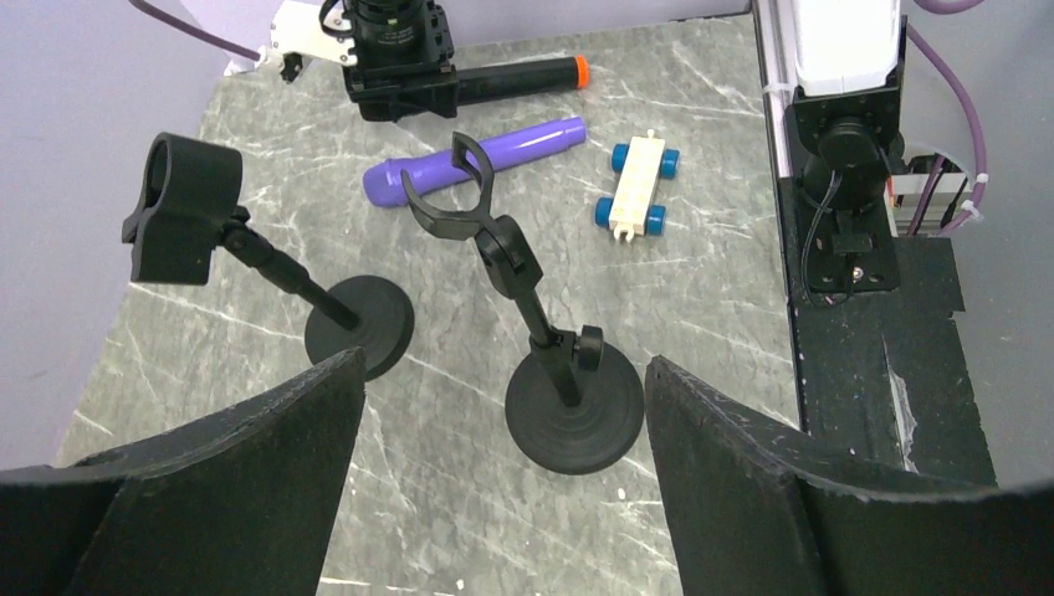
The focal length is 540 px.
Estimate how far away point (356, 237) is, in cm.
57.7
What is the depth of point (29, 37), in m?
0.525
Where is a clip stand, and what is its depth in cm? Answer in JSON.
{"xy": [188, 217], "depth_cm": 32.0}
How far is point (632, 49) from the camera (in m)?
0.607
